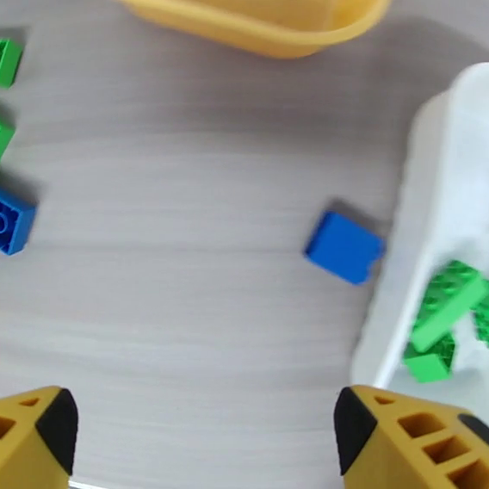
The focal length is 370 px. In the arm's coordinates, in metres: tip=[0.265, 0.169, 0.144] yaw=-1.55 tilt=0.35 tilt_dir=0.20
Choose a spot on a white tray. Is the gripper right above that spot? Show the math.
White tray: pixel (422, 180)
Going straight down, the gripper lands at: (230, 282)
Error right in the picture ≈ 0.106 m
Error up in the picture ≈ 0.064 m
Picture right, in the arm's axes = (cos(yaw), sin(yaw)) = (cos(-1.55), sin(-1.55)) = (0.021, -1.000)
Picture up, in the arm's axes = (-sin(yaw), cos(yaw)) = (1.000, 0.021)
Move = error right × picture right + error up × picture up = 0.106 × (0.021, -1.000) + 0.064 × (1.000, 0.021) = (0.066, -0.105) m
Target = tip + move = (0.265, 0.169) + (0.066, -0.105) = (0.331, 0.064) m
Distance to move = √(0.066² + (-0.105)²) = 0.124 m
Lined up (within 0.02 m)? 0.124 ≥ 0.02, so no
